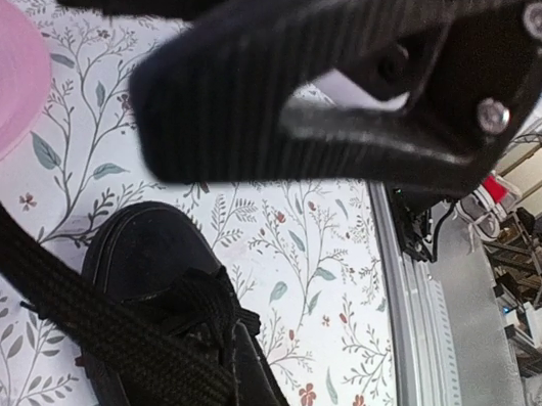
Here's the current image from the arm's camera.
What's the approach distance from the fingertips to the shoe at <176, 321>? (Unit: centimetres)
Roughly 3.5 centimetres.

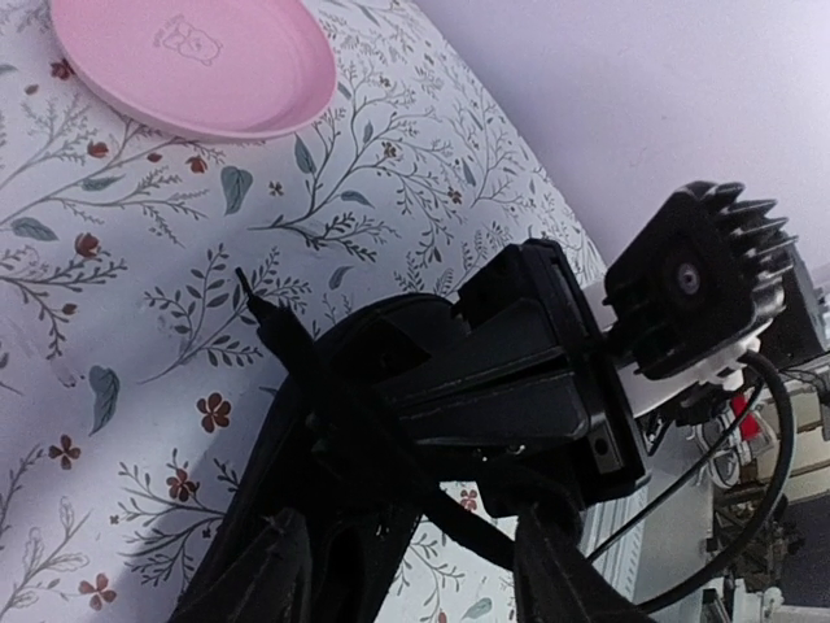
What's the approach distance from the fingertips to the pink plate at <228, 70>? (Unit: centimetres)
Roughly 21.7 centimetres.

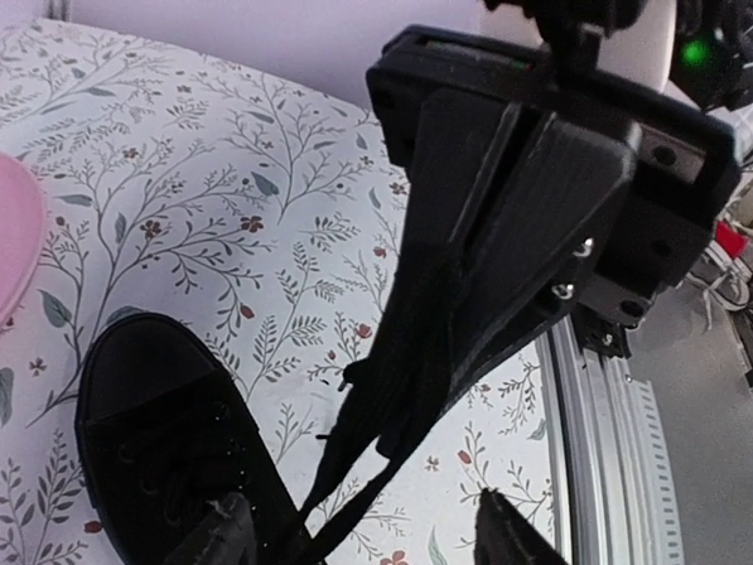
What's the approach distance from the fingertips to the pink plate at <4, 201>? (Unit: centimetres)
Roughly 16.7 centimetres.

